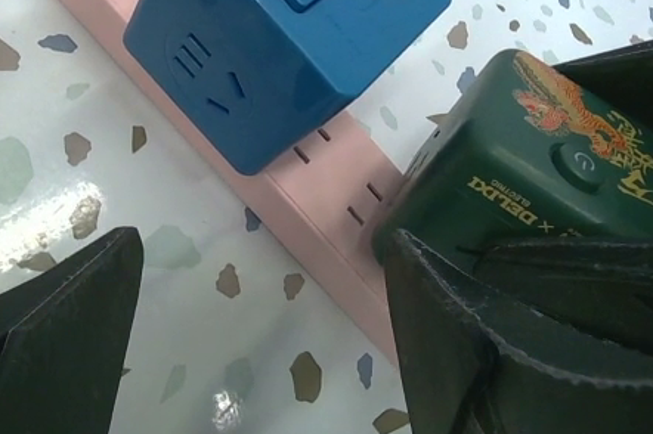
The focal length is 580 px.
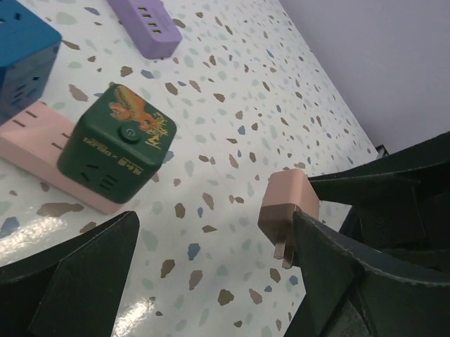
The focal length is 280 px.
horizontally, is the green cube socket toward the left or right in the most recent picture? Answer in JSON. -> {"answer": "left"}
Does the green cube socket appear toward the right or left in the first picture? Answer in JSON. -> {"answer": "right"}
